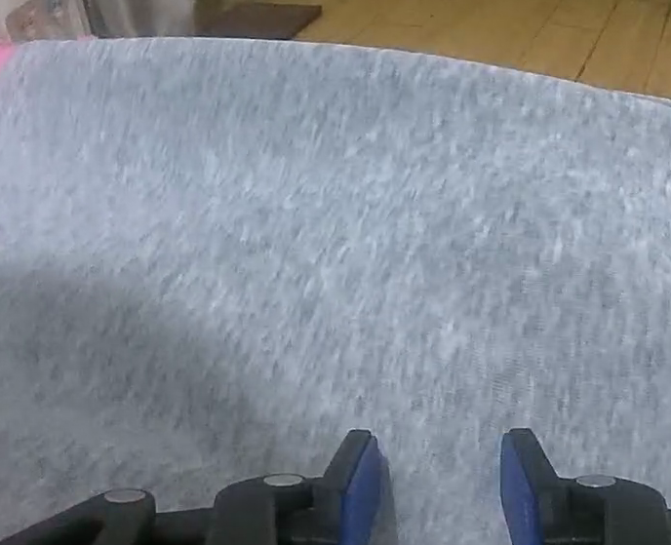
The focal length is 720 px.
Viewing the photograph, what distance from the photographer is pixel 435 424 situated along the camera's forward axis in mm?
156

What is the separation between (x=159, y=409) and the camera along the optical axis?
0.171m

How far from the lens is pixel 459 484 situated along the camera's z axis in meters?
0.145

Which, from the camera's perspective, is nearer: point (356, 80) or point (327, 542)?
point (327, 542)

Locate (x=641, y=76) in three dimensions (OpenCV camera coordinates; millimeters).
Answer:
(570, -376, 1260)

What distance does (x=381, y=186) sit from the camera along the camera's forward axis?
20.2 centimetres

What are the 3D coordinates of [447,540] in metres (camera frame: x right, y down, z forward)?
(0.021, 0.053, 0.136)

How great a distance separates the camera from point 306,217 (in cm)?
20.3

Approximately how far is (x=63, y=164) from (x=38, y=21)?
4.387ft

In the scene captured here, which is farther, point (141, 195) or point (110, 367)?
point (141, 195)

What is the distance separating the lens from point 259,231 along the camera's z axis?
20.4 cm

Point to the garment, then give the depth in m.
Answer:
(451, 253), 0.183 m

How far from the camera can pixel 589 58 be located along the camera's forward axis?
133.1 cm

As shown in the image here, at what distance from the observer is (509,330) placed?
16.5cm

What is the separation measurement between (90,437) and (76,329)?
0.126 ft

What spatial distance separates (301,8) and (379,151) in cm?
158.8

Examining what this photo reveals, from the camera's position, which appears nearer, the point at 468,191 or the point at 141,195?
the point at 468,191

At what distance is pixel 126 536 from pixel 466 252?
12.0 centimetres
